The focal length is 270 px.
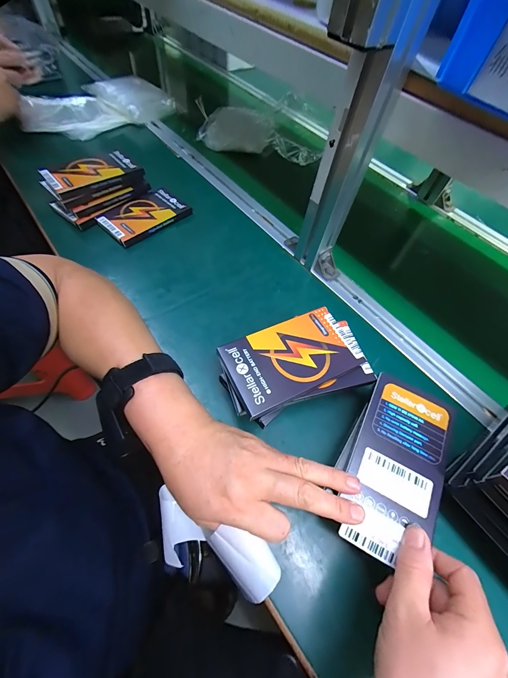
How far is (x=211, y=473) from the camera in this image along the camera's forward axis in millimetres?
208

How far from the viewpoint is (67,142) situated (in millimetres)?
562

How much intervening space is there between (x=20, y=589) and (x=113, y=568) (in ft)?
0.40

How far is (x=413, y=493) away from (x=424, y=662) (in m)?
0.10

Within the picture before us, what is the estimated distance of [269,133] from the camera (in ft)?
1.85

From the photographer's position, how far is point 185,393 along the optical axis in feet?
0.83

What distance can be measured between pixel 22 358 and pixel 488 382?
64.8cm

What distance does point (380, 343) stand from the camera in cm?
37.4

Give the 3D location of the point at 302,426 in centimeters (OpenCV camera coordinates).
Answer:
(5.5, 9.9, 30.9)

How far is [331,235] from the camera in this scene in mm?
391

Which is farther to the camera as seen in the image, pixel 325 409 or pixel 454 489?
pixel 325 409

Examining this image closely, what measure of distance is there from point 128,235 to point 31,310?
0.21 m

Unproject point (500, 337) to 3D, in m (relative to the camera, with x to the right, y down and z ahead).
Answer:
(0.415, -0.002, 0.461)

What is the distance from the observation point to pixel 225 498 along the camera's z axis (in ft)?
0.66

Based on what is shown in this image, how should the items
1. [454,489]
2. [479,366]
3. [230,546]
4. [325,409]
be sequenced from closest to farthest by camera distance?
[230,546], [454,489], [325,409], [479,366]

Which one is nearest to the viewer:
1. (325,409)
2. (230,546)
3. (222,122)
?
(230,546)

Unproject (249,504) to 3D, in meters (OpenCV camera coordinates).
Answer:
(-0.003, 0.121, 0.200)

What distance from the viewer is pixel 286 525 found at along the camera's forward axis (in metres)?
0.21

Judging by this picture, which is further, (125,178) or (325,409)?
(125,178)

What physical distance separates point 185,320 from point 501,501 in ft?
1.15

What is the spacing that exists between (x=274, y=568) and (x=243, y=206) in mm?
511

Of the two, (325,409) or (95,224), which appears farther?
(95,224)

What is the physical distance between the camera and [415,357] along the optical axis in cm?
36.7
